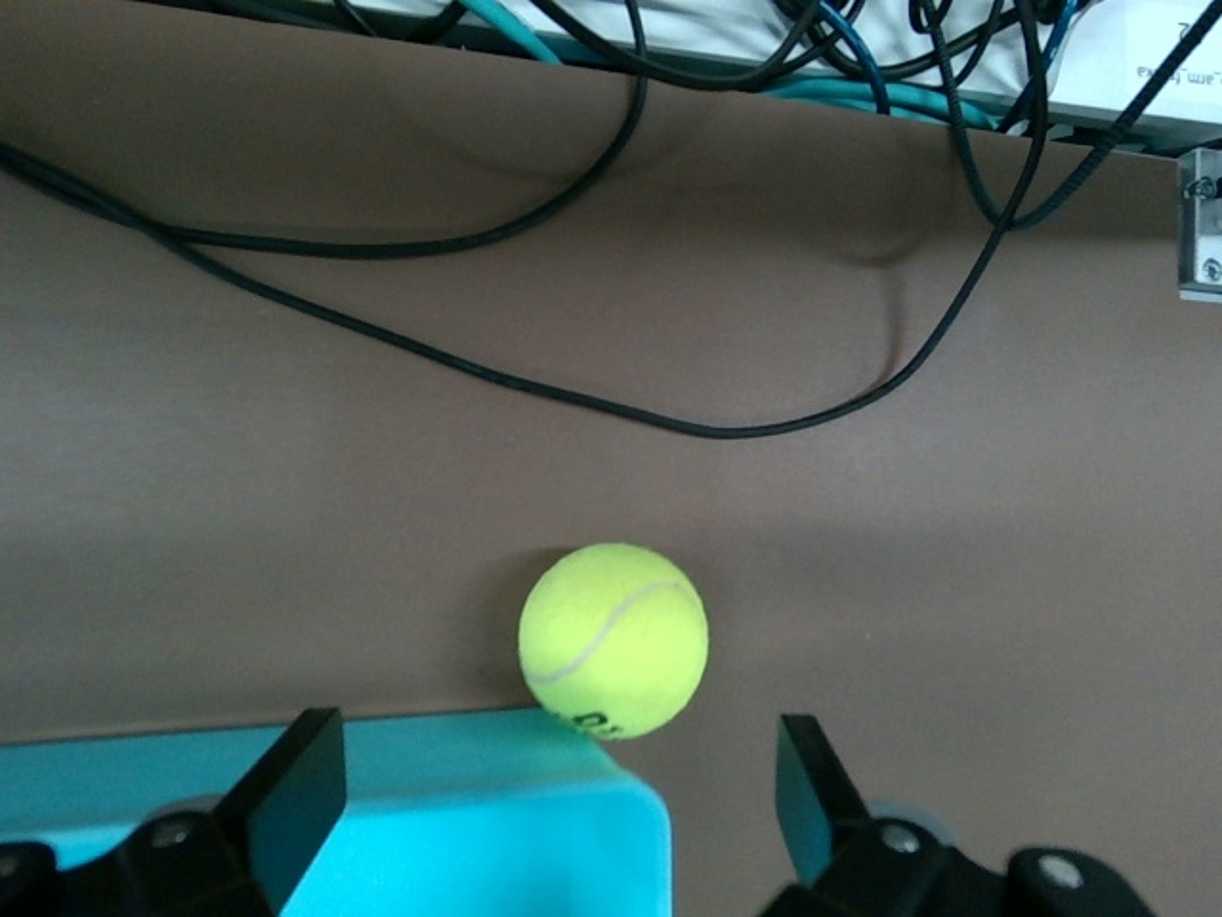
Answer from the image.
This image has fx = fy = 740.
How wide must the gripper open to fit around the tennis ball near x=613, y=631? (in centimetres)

Approx. 6.5 centimetres

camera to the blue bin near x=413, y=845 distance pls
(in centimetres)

Approx. 27.1 centimetres

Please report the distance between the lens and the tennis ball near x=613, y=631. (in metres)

Approx. 0.242 metres

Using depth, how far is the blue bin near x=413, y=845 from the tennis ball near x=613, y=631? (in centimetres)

Approx. 11.7 centimetres

